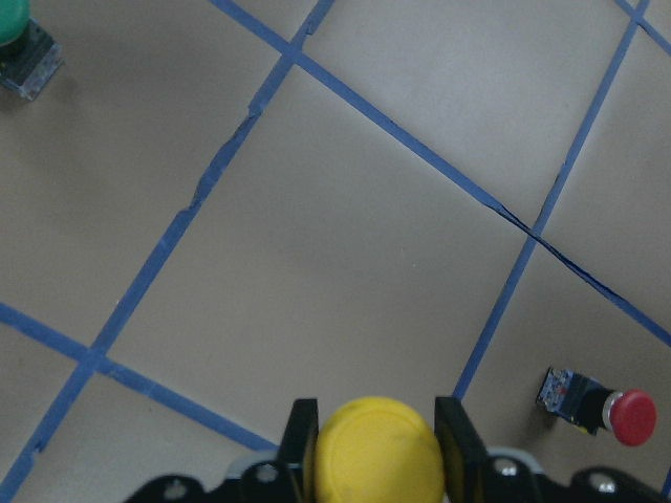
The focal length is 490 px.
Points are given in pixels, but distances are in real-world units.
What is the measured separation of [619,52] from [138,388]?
0.48m

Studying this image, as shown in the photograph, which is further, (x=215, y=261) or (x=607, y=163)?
(x=607, y=163)

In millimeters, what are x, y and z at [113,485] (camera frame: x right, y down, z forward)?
(-138, 144, 299)

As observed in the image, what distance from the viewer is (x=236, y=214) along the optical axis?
1.077ft

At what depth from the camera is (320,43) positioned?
351mm

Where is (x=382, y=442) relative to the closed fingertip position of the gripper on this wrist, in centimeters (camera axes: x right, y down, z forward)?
(0.1, -0.4, -2.3)

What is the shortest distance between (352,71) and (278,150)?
83 mm

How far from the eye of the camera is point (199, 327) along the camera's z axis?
319 mm

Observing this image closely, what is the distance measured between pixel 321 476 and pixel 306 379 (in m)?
0.21

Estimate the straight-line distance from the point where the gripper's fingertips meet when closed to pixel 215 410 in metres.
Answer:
0.19

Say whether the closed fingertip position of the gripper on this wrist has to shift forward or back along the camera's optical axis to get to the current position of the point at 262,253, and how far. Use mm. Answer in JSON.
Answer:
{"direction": "forward", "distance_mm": 173}

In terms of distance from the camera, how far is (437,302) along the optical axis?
0.38 m

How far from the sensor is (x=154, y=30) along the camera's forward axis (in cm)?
31.5

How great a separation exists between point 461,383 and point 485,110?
218 millimetres

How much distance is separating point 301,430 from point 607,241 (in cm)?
39.0

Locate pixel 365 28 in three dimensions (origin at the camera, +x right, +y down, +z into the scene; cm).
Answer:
(2.1, -16.6, 36.2)

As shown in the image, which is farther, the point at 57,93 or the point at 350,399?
the point at 350,399

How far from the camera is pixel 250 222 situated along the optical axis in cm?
33.1

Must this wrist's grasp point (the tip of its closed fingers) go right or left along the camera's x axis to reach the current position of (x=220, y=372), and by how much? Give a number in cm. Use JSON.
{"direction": "left", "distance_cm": 8.9}

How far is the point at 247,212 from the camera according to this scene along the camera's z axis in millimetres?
330

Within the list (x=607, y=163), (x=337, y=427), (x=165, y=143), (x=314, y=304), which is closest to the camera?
(x=337, y=427)

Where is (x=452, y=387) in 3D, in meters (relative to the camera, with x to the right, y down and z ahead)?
(0.088, 0.105, 0.376)

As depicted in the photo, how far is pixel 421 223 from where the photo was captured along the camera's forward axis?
0.37 metres

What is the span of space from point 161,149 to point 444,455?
25.6 centimetres

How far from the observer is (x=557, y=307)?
41.1 cm

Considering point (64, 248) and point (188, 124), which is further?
point (188, 124)

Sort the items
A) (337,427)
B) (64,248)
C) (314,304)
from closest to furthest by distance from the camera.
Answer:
(337,427)
(64,248)
(314,304)
